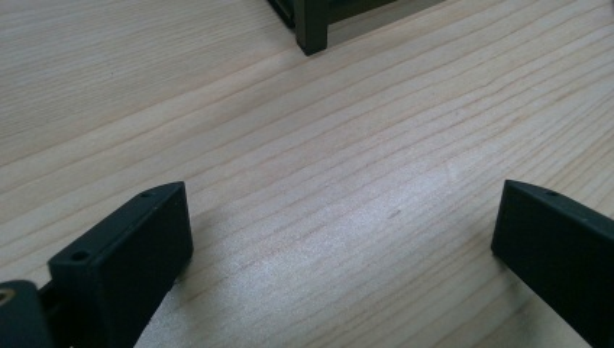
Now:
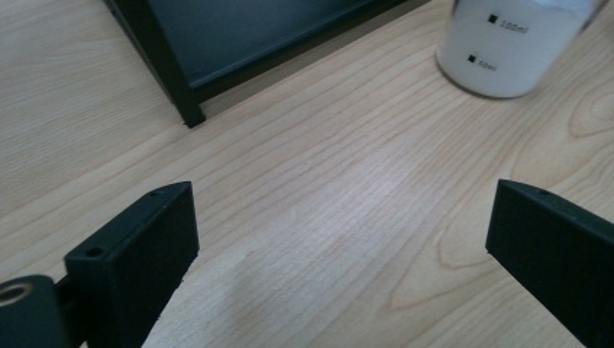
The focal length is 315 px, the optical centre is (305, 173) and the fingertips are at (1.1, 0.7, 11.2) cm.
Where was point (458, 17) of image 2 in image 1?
out of view
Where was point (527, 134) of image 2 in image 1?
out of view
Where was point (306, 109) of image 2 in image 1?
[451, 49]
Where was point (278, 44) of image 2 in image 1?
out of view
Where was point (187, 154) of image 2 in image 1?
[306, 85]
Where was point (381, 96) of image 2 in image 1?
[546, 44]
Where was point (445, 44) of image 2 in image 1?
out of view
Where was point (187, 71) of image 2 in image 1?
out of view
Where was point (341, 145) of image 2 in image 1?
[500, 97]
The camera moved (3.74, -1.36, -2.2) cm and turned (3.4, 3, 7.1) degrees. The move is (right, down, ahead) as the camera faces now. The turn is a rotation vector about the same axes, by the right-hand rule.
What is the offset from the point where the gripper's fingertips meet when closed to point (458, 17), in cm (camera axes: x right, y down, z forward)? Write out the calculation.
Match in image 1: out of view, so can't triangulate
Depth by eye: about 12.1 cm
Right of the camera = (x - centre x) * depth / focal length = (458 - 305) * 12.1 / 315 = 5.9 cm
Down from the camera = (y - centre y) * depth / focal length = (17 - 173) * 12.1 / 315 = -6.0 cm
Offset = (right, down, depth) - fingertips = (5.9, -6.0, 12.1) - (1.1, 0.7, 11.2) = (4.8, -6.7, 0.9) cm
Between the fingers? no
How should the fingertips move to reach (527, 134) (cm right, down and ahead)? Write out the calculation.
Match in image 1: out of view, so can't triangulate
Depth by eye: about 12.3 cm
Right of the camera: about 8.8 cm
Down from the camera: about -1.6 cm
Offset = (right, down, depth) - fingertips = (8.8, -1.6, 12.3) - (1.1, 0.7, 11.2) = (7.7, -2.3, 1.1) cm
Between the fingers? no
